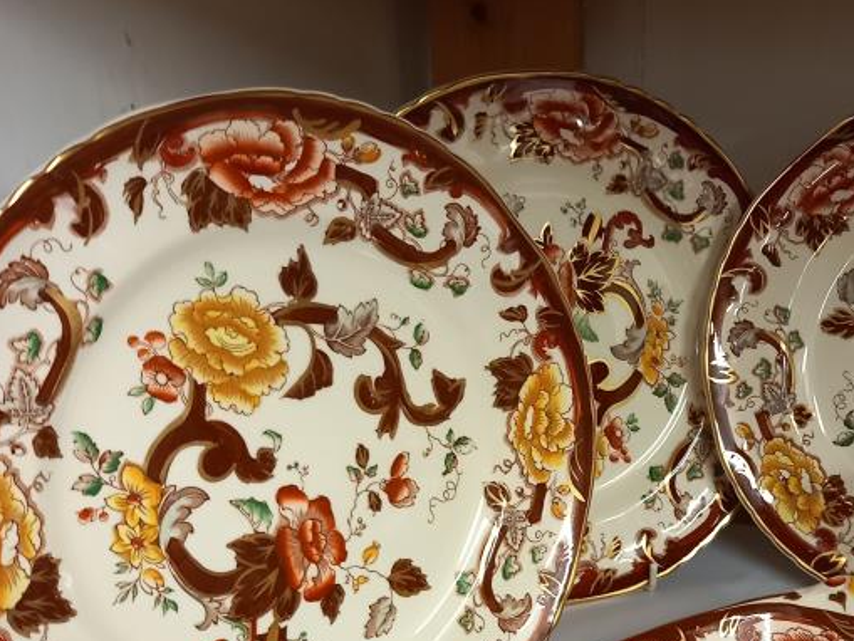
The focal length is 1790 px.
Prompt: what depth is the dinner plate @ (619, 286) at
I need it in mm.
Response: Its depth is about 818 mm.

